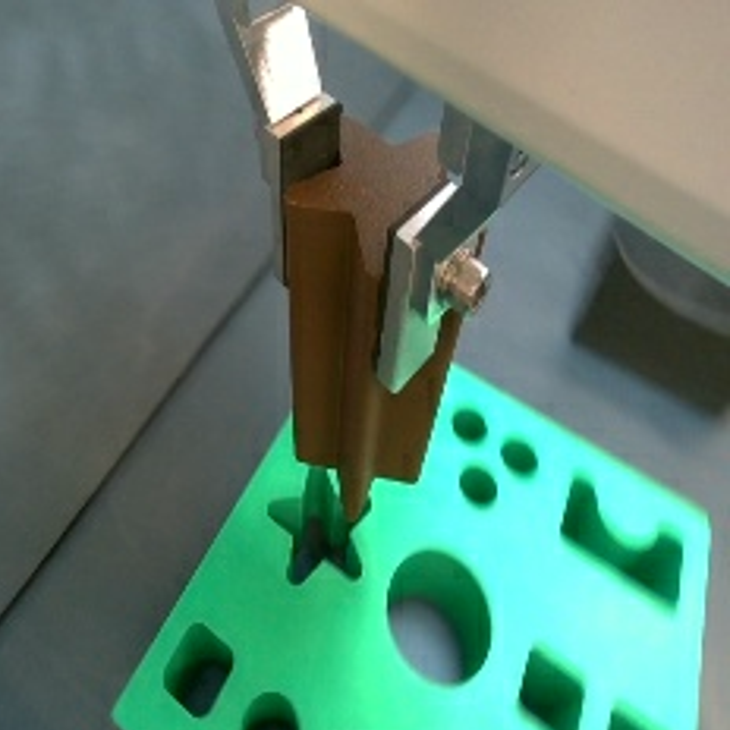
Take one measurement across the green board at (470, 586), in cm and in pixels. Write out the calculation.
True span ≈ 26.6 cm
Opposite edges: (190, 586), (703, 586)
Apparent span = 703 - 190 = 513 px
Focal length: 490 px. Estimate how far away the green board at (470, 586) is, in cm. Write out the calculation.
Depth = focal length * true span / apparent span = 490 * 26.6 / 513 = 25.4 cm
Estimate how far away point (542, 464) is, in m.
0.288
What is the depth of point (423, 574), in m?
0.276
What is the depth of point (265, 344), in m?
0.383
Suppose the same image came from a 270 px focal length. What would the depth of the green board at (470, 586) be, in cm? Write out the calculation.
Depth = focal length * true span / apparent span = 270 * 26.6 / 513 = 14.0 cm
